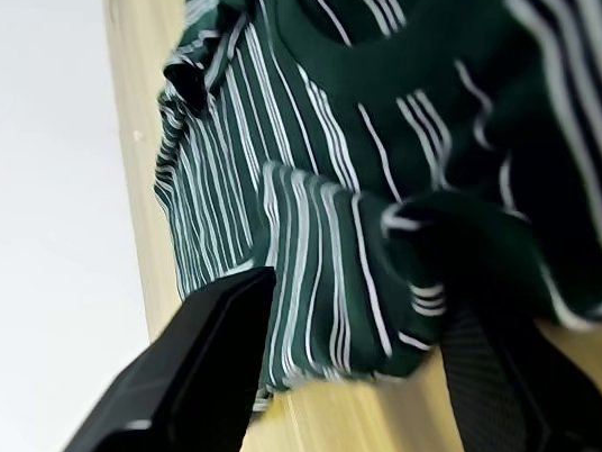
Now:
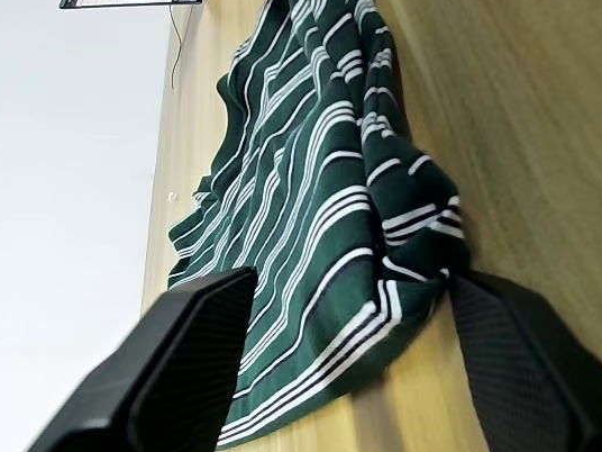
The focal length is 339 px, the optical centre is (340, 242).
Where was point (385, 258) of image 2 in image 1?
moved
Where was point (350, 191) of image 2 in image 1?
moved
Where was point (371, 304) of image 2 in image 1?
moved
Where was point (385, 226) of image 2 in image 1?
moved
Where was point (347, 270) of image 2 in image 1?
moved
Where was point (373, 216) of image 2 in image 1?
moved
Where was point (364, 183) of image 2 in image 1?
moved
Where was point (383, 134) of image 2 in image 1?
moved
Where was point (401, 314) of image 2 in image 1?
moved
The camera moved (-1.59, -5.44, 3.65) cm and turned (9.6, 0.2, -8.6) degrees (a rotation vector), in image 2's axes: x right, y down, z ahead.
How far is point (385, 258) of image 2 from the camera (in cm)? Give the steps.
Match in image 1: it moved, so can't triangulate
Depth ≈ 9.9 cm
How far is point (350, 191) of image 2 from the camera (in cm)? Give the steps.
Match in image 1: it moved, so can't triangulate
Depth ≈ 11.6 cm
